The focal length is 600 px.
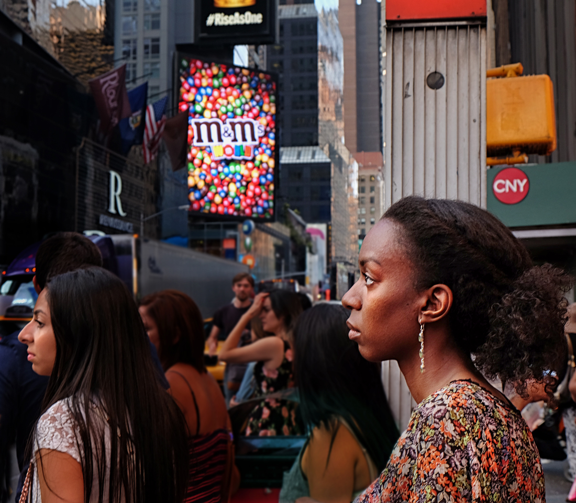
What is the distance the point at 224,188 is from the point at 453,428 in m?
19.3

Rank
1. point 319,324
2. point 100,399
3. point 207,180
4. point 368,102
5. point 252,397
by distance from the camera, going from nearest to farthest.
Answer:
point 100,399 → point 319,324 → point 368,102 → point 252,397 → point 207,180

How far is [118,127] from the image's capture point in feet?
68.4

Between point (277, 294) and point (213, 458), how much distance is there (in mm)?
2077

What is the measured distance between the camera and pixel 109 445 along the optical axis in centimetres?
169

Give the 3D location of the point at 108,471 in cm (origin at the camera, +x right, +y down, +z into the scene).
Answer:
(-50, 61, 167)

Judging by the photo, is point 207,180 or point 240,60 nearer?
point 207,180

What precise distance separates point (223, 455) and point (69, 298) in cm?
142

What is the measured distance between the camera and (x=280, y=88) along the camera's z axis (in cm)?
3550

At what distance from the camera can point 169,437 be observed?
1.88 m

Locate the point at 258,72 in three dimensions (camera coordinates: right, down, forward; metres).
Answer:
(-1.02, -6.26, 21.08)

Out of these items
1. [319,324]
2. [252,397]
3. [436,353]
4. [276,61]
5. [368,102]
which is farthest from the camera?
[276,61]

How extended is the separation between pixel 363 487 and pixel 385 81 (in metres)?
1.92

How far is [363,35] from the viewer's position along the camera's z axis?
166 inches

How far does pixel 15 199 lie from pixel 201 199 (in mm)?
5963

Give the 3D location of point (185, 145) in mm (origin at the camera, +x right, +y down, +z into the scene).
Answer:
(-3270, -3370, 19125)

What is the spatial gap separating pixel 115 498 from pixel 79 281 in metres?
0.66

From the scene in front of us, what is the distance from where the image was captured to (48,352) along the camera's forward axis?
1923 mm

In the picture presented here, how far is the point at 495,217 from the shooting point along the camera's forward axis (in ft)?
4.10

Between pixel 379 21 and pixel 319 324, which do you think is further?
pixel 379 21

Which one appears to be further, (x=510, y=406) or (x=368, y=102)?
(x=368, y=102)

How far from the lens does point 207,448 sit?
2.85 meters

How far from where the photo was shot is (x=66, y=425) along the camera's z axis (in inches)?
63.9
